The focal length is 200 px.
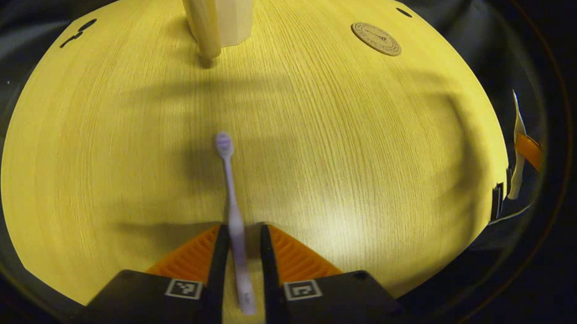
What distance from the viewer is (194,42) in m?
0.173

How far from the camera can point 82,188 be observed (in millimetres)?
107

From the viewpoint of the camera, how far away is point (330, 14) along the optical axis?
240mm

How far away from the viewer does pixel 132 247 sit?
11.0 cm

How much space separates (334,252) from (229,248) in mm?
83

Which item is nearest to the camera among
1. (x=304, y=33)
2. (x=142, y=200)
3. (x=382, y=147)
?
(x=142, y=200)

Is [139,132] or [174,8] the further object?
[174,8]

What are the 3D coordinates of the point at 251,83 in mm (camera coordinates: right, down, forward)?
(-33, -83, 170)

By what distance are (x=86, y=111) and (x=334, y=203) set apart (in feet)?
0.894

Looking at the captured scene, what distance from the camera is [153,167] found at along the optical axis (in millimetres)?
132

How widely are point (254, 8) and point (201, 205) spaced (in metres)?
0.308

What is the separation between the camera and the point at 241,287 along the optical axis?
4.79 inches

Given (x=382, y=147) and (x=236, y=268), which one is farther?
(x=382, y=147)

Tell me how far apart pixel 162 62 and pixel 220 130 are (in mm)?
122

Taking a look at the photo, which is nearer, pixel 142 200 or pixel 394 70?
pixel 142 200

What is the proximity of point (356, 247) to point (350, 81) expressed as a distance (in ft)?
0.612

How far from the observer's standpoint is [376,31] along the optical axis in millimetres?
247

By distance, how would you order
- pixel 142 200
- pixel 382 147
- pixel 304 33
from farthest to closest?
pixel 304 33 → pixel 382 147 → pixel 142 200

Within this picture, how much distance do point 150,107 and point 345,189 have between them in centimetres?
19.3

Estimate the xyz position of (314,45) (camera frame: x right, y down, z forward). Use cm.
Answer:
(4.0, -15.8, 20.3)

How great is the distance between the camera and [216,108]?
0.157 meters

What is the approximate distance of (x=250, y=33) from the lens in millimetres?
185

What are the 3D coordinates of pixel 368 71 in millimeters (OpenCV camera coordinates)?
(106, -121, 209)
